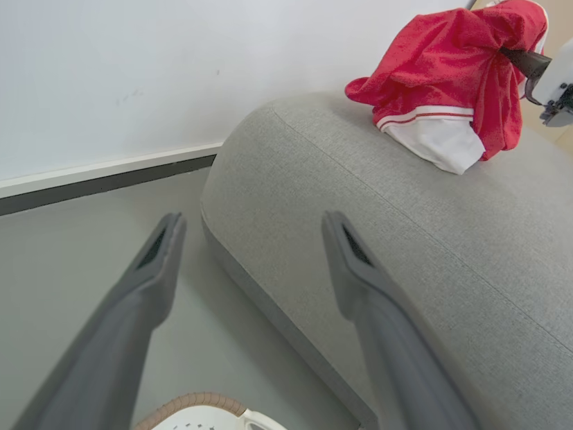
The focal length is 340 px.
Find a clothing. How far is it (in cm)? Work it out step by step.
Location: (445, 76)
Edge pixels: (412, 20), (521, 128)
Apparent size = √((521 − 412)² + (128 − 20)²) = 153 px
Real size ≈ 19.7 cm
Depth = focal length × real size / apparent size = 340 × 19.7 / 153 = 43.8 cm
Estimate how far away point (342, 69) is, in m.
1.039
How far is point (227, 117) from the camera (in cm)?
80.9
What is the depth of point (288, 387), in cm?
51.1
